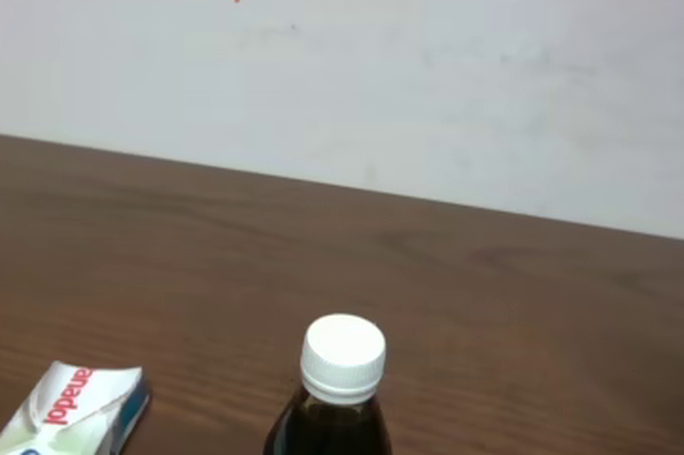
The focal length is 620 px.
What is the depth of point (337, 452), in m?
0.232
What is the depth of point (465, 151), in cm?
57.5
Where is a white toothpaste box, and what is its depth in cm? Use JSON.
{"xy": [63, 438], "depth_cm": 27.3}
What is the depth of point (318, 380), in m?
0.219
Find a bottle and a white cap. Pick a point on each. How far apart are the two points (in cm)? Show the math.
Bottle: at (327, 452), depth: about 23.2 cm
White cap: at (344, 338), depth: about 22.2 cm
Gap across the image: about 4.4 cm
Depth gap = 23.2 - 22.2 = 1.0 cm
Distance = sqrt(gap across the image^2 + depth gap^2) = sqrt(4.4^2 + 1.0^2) = 4.5 cm
